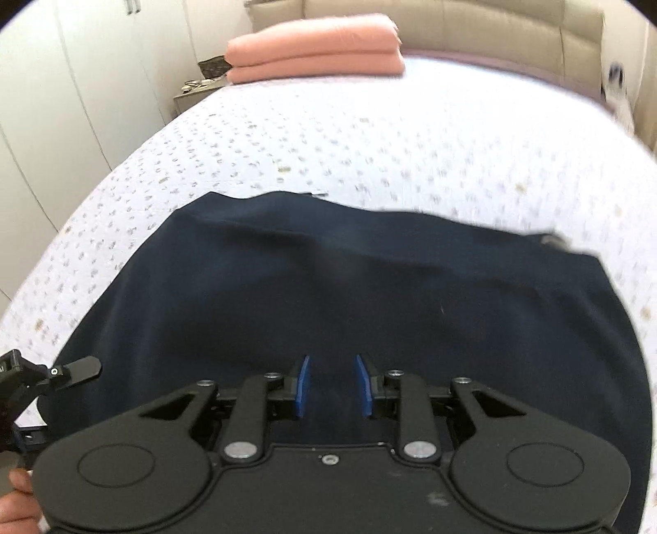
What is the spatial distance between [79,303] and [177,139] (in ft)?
1.628

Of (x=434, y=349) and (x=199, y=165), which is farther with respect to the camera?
(x=199, y=165)

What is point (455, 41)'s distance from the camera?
1.030m

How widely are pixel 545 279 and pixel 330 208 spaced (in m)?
0.241

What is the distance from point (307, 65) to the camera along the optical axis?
0.842 meters

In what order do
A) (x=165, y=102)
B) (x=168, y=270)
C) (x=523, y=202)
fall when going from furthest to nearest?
1. (x=165, y=102)
2. (x=523, y=202)
3. (x=168, y=270)

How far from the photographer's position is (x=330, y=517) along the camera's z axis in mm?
41

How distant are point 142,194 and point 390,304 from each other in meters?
0.513

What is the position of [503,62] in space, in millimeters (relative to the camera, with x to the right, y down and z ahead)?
(843, -1115, 1029)

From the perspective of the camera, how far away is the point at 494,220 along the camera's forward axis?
1.198 ft

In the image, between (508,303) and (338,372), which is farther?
(508,303)

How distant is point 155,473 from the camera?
0.146ft

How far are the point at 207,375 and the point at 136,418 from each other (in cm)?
14.9

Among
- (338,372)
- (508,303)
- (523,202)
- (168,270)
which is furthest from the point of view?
(523,202)

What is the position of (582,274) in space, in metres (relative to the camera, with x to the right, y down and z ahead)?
(0.271, -0.013, 0.250)

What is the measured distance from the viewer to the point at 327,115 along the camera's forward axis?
0.611 m

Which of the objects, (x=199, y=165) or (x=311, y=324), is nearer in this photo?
(x=311, y=324)

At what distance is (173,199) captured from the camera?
44.5cm

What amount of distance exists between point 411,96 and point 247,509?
88.9 cm

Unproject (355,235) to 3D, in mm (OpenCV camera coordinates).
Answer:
(21, -51, 297)

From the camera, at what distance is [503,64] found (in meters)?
1.026

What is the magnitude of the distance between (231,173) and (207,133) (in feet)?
0.830

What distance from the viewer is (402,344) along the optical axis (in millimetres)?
206
